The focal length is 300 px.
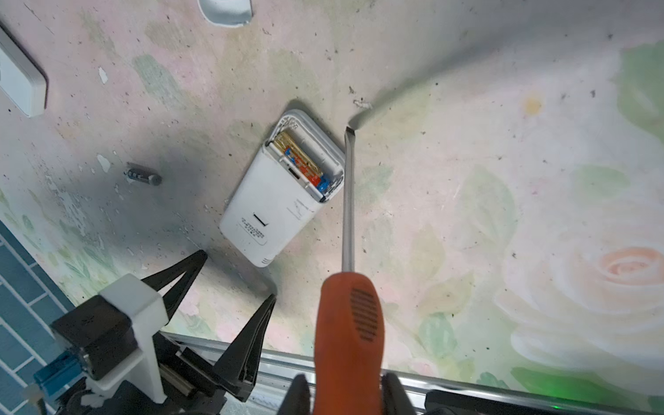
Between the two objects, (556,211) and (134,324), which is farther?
(134,324)

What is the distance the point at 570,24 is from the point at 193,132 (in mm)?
238

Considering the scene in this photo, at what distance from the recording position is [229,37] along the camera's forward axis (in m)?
0.188

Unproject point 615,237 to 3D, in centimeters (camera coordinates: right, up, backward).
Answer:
(14.1, -1.4, -14.3)

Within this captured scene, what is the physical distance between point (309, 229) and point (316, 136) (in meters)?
0.072

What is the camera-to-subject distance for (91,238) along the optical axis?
43.3 cm

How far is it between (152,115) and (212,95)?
7.4 centimetres

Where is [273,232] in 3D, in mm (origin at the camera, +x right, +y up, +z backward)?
(-44, -19, -231)

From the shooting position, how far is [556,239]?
15.6cm

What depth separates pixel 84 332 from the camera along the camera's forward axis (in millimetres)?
162

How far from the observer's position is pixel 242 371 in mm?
241

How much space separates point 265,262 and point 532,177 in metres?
0.199

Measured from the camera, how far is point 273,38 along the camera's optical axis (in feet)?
0.576

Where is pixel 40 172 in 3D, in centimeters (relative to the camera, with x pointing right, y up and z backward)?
(-38.0, 4.2, -40.5)

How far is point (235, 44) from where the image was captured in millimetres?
188

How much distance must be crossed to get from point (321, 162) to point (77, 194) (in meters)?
0.367

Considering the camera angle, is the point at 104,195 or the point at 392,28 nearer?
the point at 392,28

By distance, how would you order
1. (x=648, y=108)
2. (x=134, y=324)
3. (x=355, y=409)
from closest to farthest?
(x=355, y=409)
(x=648, y=108)
(x=134, y=324)

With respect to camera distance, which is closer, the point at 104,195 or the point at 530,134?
the point at 530,134

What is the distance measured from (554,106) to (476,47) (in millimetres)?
42

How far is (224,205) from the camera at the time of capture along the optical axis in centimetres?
26.5

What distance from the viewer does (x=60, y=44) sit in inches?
10.32

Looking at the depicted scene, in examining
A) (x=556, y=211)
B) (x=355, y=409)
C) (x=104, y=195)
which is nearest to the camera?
(x=355, y=409)
